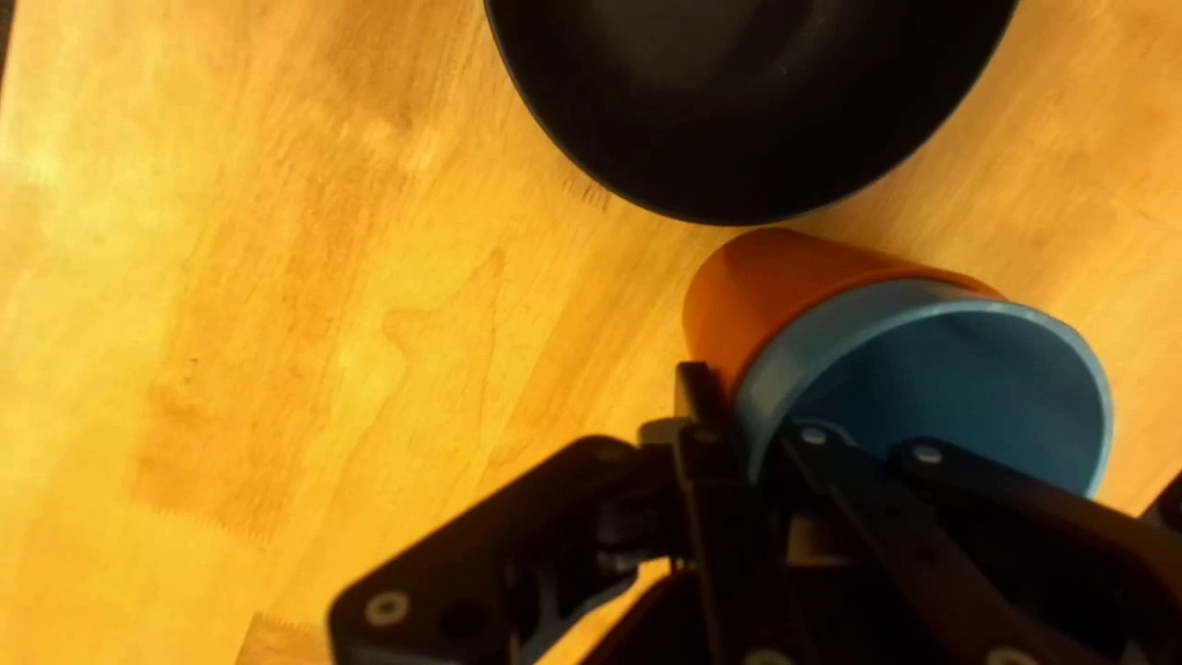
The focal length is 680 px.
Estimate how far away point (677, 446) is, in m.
0.125
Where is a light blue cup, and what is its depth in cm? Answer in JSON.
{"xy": [917, 358], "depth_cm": 19.1}
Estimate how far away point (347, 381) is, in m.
0.307
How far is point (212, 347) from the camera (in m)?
0.294
